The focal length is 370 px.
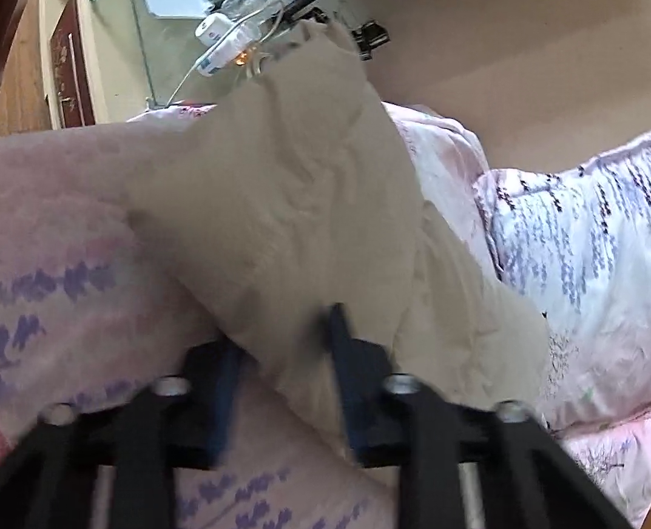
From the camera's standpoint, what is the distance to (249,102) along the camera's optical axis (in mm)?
113

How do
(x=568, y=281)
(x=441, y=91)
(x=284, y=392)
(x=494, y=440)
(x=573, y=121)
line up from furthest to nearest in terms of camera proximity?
(x=441, y=91), (x=573, y=121), (x=568, y=281), (x=284, y=392), (x=494, y=440)

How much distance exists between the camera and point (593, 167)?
423 mm

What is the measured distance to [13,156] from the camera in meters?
0.075

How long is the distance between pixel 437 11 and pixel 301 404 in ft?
2.065

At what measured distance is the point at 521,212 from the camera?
422 mm

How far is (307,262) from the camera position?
12.3cm

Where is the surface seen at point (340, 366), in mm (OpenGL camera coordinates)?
(4, -27, -95)

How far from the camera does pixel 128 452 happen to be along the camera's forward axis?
0.059 metres

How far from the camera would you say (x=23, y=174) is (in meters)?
0.078

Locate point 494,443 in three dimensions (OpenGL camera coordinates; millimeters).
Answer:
(39, -41, -71)

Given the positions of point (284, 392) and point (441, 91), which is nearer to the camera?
point (284, 392)

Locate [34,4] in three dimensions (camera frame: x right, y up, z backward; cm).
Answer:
(-63.2, 56.0, -47.3)

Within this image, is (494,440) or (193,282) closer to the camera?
(494,440)

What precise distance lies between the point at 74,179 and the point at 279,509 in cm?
14.8

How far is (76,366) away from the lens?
0.086m

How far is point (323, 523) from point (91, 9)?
66.6 cm

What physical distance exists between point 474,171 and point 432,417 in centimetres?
39.0

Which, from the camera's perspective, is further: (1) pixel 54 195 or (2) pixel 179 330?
(2) pixel 179 330

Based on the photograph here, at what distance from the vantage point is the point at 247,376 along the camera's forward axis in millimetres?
134

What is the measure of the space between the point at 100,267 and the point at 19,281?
0.085ft

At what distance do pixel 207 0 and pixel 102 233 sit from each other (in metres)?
0.466

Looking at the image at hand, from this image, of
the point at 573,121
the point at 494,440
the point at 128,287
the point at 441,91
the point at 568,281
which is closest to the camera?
the point at 494,440
